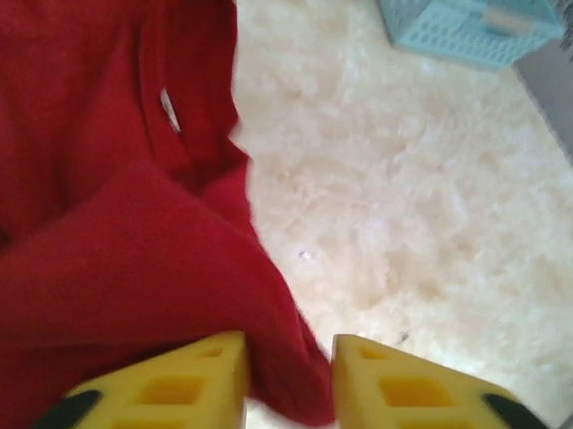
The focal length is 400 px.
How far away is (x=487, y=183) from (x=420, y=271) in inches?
6.18

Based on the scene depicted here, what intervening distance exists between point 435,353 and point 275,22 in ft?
1.104

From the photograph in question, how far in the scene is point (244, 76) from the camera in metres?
0.344

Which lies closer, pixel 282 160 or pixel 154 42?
pixel 154 42

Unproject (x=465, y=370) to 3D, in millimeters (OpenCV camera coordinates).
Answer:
(148, 129, 325)

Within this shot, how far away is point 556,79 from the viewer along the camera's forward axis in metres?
0.571

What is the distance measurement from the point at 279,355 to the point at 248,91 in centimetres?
28.7

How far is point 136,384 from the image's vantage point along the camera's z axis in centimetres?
6.8

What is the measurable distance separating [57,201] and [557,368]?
17.15 inches

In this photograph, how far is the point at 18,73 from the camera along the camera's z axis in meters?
0.220

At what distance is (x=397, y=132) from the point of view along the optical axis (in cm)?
40.0

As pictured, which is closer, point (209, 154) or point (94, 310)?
point (94, 310)

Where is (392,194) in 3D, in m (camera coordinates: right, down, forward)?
(0.098, -0.018, 0.365)

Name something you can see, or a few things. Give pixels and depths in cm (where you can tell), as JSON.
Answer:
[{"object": "red t-shirt", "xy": [94, 246]}, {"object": "small white tag", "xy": [170, 110], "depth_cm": 25.5}, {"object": "basket", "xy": [466, 10], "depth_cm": 39.4}]

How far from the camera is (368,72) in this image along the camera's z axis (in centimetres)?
41.6

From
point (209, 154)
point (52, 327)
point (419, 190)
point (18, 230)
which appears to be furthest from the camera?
point (419, 190)

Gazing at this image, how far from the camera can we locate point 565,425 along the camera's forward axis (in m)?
0.345

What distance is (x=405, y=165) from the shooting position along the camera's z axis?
38.7 cm
